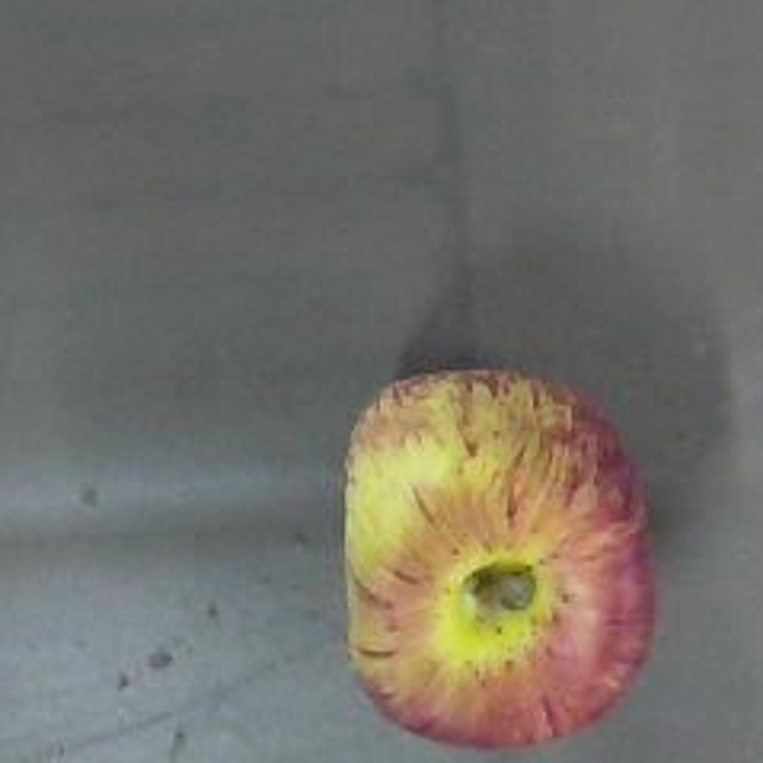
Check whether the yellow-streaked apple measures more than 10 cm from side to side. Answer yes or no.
no

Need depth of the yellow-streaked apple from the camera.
25.4 cm

